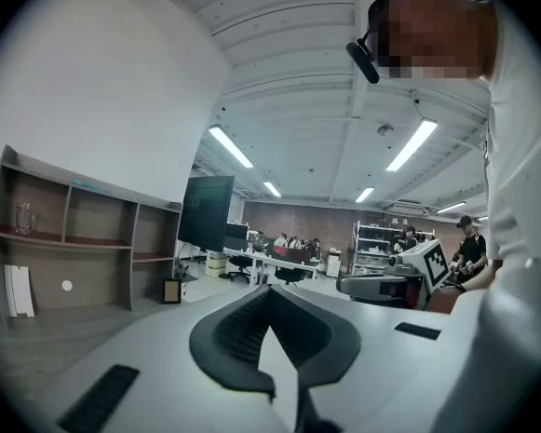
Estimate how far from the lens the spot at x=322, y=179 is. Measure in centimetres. About 366 cm.
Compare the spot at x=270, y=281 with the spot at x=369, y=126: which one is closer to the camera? The spot at x=369, y=126.
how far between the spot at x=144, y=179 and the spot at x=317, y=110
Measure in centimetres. About 208 cm.
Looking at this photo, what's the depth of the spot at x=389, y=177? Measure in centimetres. About 277 cm.
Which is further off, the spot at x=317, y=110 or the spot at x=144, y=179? The spot at x=317, y=110.
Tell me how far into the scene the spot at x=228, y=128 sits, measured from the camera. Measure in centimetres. About 222 cm.
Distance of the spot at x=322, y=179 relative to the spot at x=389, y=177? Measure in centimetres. About 172 cm.
